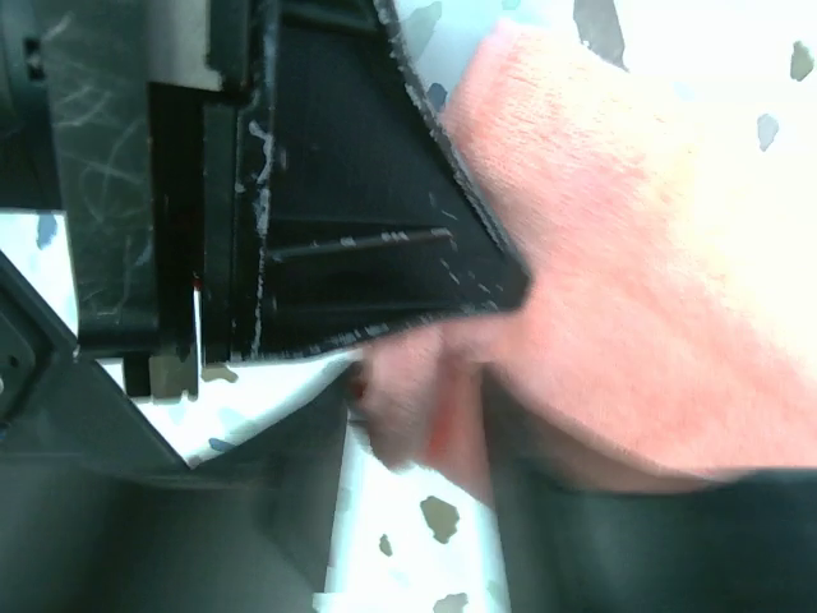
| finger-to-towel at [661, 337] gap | 0.069 meters |
